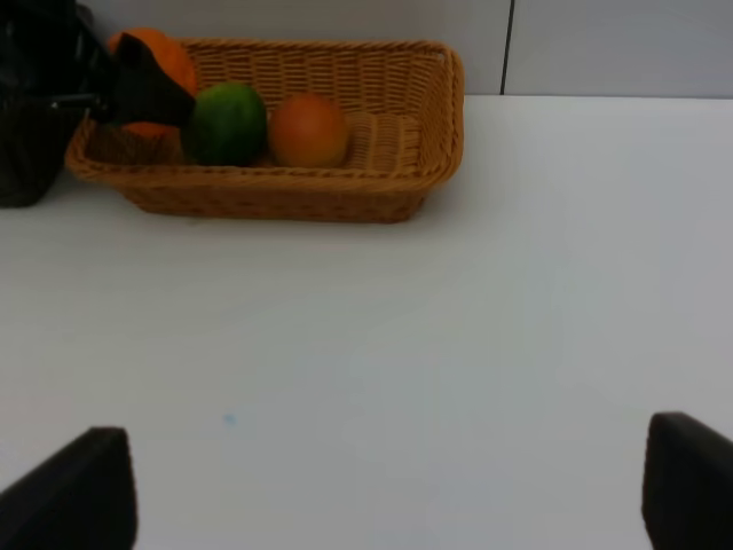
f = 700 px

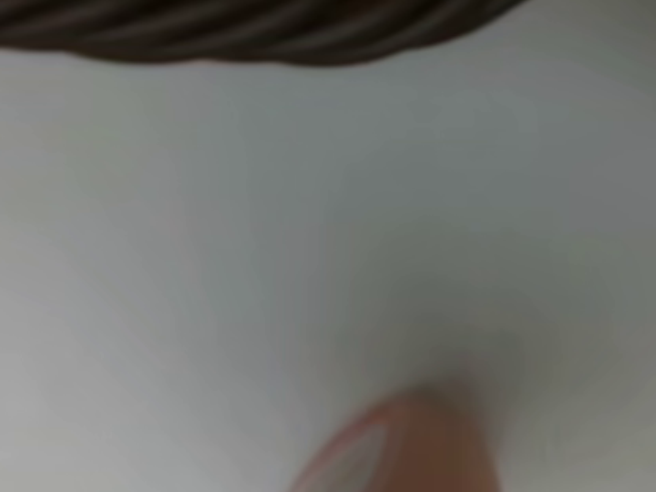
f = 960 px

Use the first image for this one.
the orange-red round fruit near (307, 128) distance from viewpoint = 551 millimetres
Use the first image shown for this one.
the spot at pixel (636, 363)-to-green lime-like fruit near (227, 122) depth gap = 96 millimetres
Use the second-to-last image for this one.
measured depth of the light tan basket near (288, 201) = 522 millimetres
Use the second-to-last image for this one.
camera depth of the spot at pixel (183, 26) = 625 millimetres
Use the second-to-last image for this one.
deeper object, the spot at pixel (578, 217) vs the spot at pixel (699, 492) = The spot at pixel (578, 217)
